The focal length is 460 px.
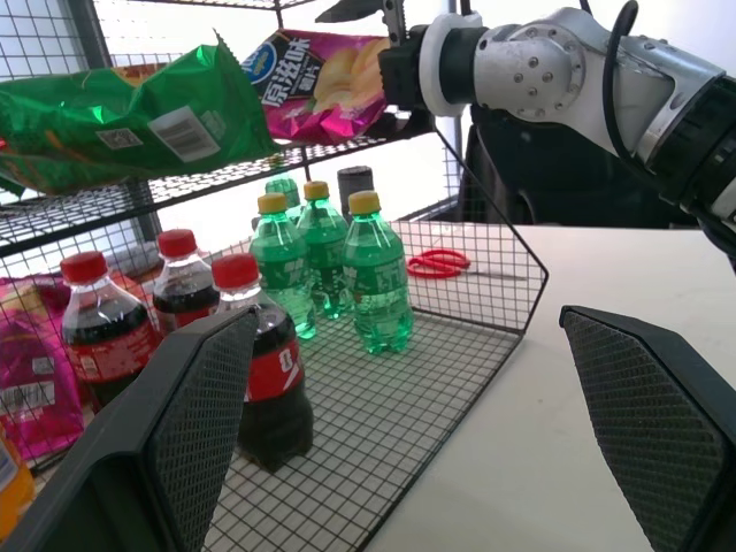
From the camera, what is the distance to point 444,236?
78.5 cm

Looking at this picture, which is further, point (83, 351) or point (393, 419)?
point (393, 419)

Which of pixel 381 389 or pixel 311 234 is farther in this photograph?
pixel 311 234

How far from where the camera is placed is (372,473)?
31.5 cm

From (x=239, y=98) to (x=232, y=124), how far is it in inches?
0.58

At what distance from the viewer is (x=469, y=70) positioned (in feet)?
0.947

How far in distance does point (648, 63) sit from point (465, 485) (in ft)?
0.888

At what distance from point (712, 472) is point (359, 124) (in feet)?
1.002

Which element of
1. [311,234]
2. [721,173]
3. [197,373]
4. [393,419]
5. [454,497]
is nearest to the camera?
[197,373]

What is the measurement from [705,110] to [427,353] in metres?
0.296

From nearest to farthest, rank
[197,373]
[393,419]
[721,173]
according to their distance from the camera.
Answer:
[197,373]
[721,173]
[393,419]

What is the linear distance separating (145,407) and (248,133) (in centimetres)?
23.0

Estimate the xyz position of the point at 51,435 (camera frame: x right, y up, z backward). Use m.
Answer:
(-0.261, -0.128, -0.371)

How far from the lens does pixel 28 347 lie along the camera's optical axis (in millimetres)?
385

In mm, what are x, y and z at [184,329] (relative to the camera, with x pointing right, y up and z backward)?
(-34, -9, -83)

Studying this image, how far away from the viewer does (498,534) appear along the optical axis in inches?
10.40

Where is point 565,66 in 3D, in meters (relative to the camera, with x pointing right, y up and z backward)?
(0.111, 0.121, -0.252)

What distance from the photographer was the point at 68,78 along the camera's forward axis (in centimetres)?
21.2

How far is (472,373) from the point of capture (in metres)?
0.409

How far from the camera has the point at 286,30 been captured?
413 millimetres

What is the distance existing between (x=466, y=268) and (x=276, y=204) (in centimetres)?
29.7

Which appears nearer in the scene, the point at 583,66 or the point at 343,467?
the point at 583,66

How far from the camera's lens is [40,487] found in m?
0.339
